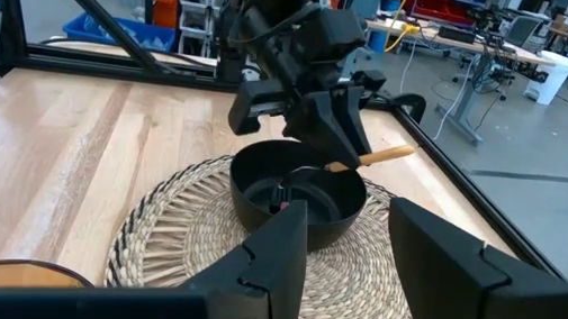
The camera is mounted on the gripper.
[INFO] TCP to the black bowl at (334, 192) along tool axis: 13 inches.
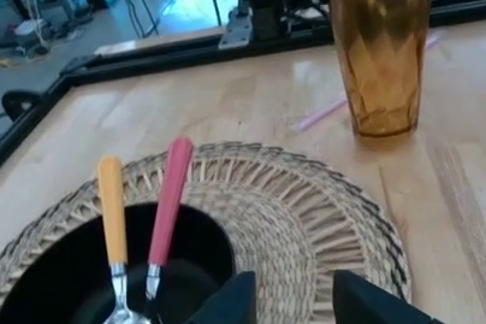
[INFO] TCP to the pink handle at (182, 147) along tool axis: 8 inches.
